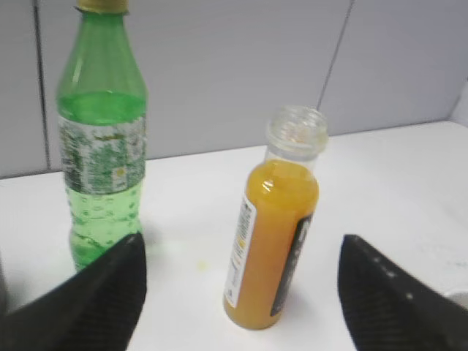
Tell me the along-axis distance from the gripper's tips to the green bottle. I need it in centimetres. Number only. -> 14.3
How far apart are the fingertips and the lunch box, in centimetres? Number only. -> lunch box not found
